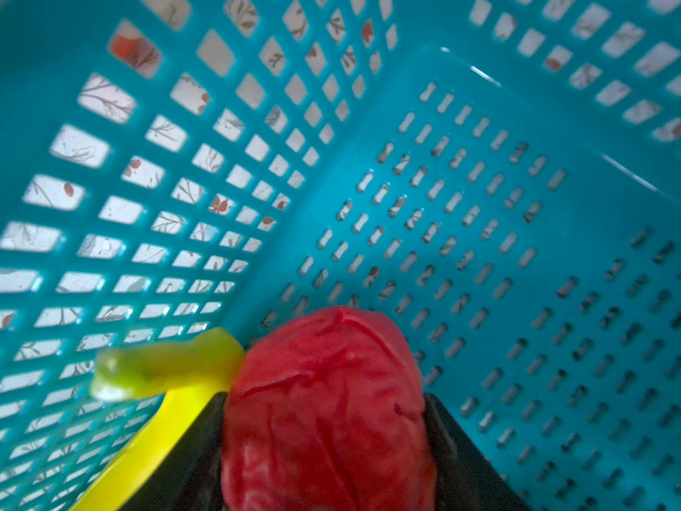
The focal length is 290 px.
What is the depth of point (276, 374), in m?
0.08
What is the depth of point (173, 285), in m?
0.10
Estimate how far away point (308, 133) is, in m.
0.11
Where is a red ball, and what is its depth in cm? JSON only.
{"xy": [327, 445], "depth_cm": 6.8}
